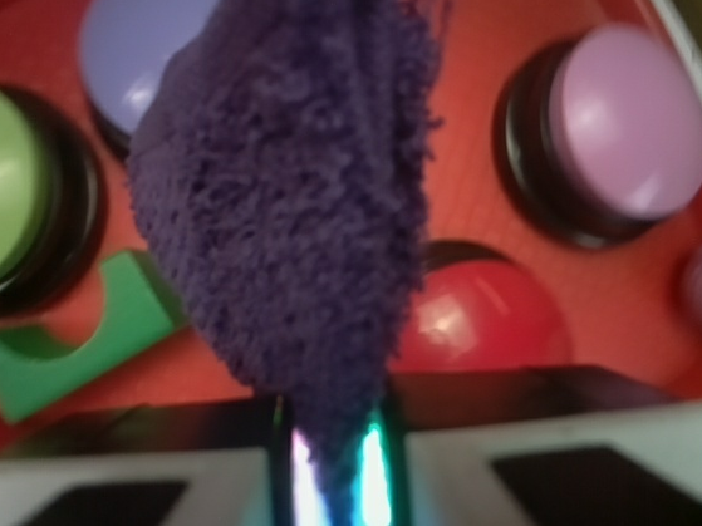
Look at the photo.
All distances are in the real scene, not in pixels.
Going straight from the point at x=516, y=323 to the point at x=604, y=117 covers 7.6 centimetres.
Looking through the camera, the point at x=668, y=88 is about 14.4 centimetres away.
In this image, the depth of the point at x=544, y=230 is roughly 17.3 centimetres.
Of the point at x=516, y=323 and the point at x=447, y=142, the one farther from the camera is the point at x=447, y=142.
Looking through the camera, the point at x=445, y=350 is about 13.4 centimetres away.
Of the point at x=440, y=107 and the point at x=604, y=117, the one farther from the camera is the point at x=440, y=107.
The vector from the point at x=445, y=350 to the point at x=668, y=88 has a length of 12.6 centimetres.
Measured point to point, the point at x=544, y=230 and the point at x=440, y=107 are 6.7 centimetres apart.
